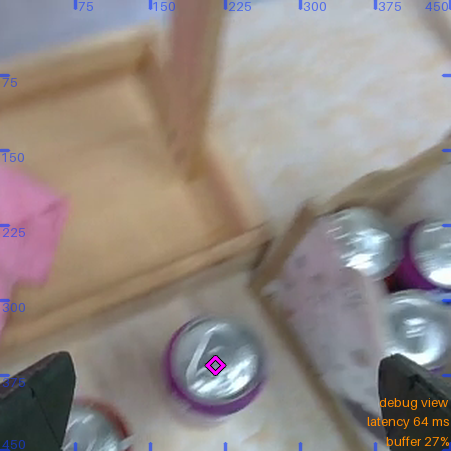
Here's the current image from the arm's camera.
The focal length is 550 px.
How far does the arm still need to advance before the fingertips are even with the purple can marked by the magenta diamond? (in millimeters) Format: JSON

{"estimate_mm": 101}

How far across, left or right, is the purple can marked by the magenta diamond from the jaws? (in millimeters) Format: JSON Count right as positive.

{"right_mm": -7}

